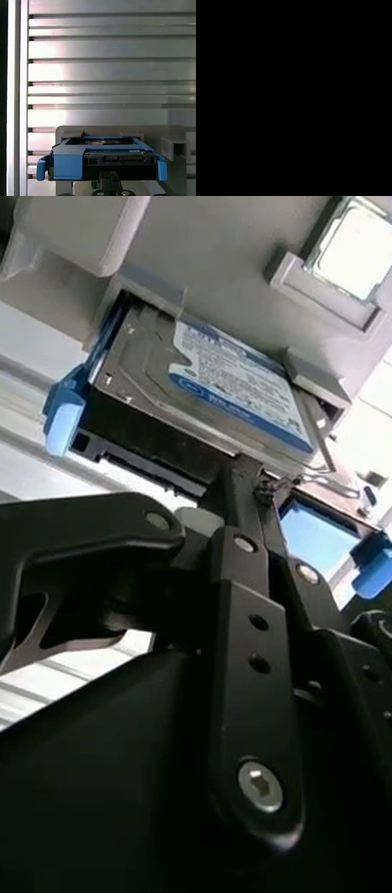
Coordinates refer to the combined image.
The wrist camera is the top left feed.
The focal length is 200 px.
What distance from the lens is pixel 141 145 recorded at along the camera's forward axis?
223mm

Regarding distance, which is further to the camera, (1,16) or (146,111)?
(1,16)

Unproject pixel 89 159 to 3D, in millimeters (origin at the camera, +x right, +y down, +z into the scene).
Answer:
(-8, 57, 180)

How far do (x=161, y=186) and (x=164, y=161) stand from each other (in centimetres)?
18.1

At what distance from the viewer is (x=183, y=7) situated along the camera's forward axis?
0.340 m

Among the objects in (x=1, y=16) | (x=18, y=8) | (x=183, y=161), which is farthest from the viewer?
(x=1, y=16)

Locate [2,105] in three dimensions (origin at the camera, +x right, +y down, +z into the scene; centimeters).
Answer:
(-55.3, 4.5, 112.8)

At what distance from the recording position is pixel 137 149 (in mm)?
208

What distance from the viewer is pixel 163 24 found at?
0.340 meters

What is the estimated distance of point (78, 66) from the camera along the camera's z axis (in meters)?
0.340

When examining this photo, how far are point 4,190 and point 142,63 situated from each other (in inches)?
44.72

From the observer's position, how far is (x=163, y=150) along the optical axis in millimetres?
314

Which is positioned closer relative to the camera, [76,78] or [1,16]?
[76,78]

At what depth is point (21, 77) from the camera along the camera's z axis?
0.342 metres

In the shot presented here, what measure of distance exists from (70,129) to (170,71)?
0.196 m

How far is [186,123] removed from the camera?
0.332 metres

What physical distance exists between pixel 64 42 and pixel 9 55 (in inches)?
3.93

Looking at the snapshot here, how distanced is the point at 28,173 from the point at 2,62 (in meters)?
0.980

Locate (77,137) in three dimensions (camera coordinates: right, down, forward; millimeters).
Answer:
(-30, 59, 294)

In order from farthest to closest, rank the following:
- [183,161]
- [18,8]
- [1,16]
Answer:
[1,16]
[18,8]
[183,161]

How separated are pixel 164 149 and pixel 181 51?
0.168 meters

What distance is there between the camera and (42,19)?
1.137 ft

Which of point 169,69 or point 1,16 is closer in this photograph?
point 169,69
